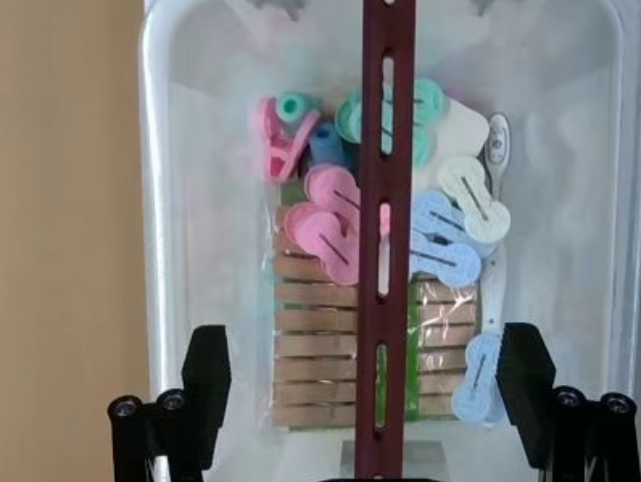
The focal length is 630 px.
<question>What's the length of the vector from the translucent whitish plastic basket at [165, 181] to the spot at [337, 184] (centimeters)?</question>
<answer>About 11.8 cm.</answer>
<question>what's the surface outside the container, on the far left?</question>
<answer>Plain tan surface</answer>
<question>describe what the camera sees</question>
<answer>A gripper is over a translucent whitish plastic bin holding pink, blue, teal and pale plastic clips and a pack of wooden clothespins, with a dark red slotted bar running down the middle of the view.</answer>
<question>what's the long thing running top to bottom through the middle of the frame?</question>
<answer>A dark red slotted bar</answer>
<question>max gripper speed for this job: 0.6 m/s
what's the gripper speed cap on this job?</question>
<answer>The gripper speed is capped at 0.6 m/s.</answer>
